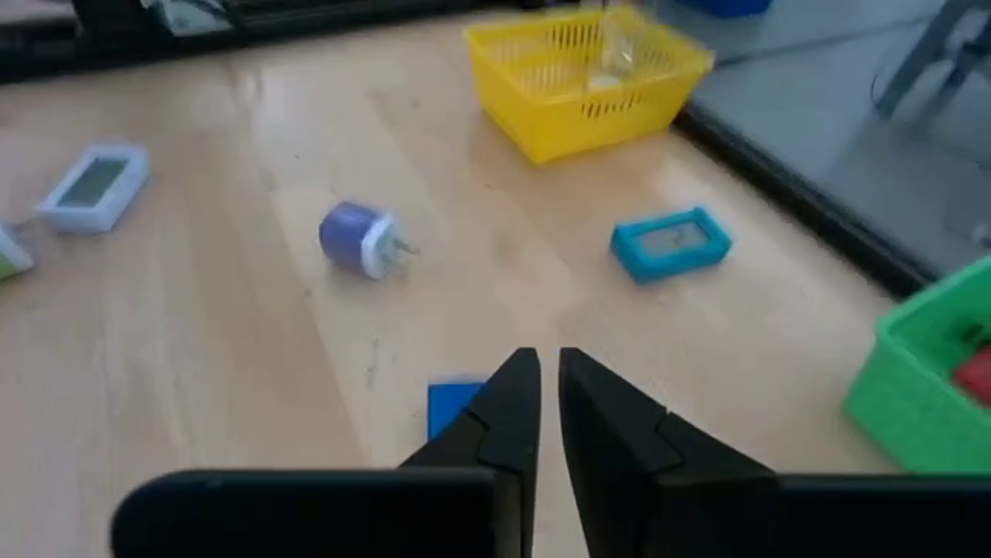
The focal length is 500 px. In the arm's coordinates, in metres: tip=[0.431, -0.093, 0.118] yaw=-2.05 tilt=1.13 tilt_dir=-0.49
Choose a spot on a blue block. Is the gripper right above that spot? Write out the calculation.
Blue block: at (675, 242)
Going straight down, the gripper lands at: (520, 543)
Gap right in the picture ≈ 0.095 m
Gap up in the picture ≈ 0.159 m
Picture right, in the arm's axes = (cos(yaw), sin(yaw)) = (cos(-2.05), sin(-2.05)) = (-0.461, -0.887)
Picture up, in the arm's axes = (-sin(yaw), cos(yaw)) = (0.887, -0.461)
Move = gap right × picture right + gap up × picture up = 0.095 × (-0.461, -0.887) + 0.159 × (0.887, -0.461) = (0.097, -0.158) m
Target = tip + move = (0.431, -0.093) + (0.097, -0.158) = (0.528, -0.251) m
Distance to move = √(0.097² + (-0.158)²) = 0.185 m
Lined up (within 0.02 m)? 0.185 ≥ 0.02, so no
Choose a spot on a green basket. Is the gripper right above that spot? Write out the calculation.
Green basket: at (914, 411)
Going straight down, the gripper lands at: (520, 543)
Gap right in the picture ≈ 0.159 m
Gap up in the picture ≈ 0.039 m
Picture right, in the arm's axes = (cos(yaw), sin(yaw)) = (cos(-2.05), sin(-2.05)) = (-0.461, -0.887)
Picture up, in the arm's axes = (-sin(yaw), cos(yaw)) = (0.887, -0.461)
Move = gap right × picture right + gap up × picture up = 0.159 × (-0.461, -0.887) + 0.039 × (0.887, -0.461) = (-0.039, -0.159) m
Target = tip + move = (0.431, -0.093) + (-0.039, -0.159) = (0.392, -0.252) m
Distance to move = √((-0.039)² + (-0.159)²) = 0.164 m
Lined up (within 0.02 m)? 0.164 ≥ 0.02, so no
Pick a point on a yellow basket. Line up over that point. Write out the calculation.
Yellow basket: at (562, 117)
Going straight down, the gripper lands at: (520, 543)
Gap right in the picture ≈ 0.033 m
Gap up in the picture ≈ 0.240 m
Picture right, in the arm's axes = (cos(yaw), sin(yaw)) = (cos(-2.05), sin(-2.05)) = (-0.461, -0.887)
Picture up, in the arm's axes = (-sin(yaw), cos(yaw)) = (0.887, -0.461)
Move = gap right × picture right + gap up × picture up = 0.033 × (-0.461, -0.887) + 0.240 × (0.887, -0.461) = (0.198, -0.140) m
Target = tip + move = (0.431, -0.093) + (0.198, -0.140) = (0.629, -0.233) m
Distance to move = √(0.198² + (-0.140)²) = 0.242 m
Lined up before the move (within 0.02 m)? 0.242 ≥ 0.02, so no
